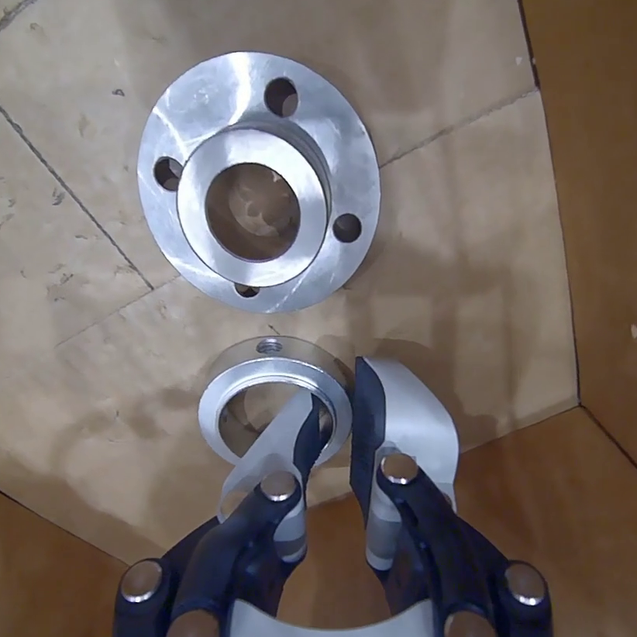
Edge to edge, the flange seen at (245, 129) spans 5.5 centimetres.
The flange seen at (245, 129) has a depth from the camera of 7.4 centimetres.
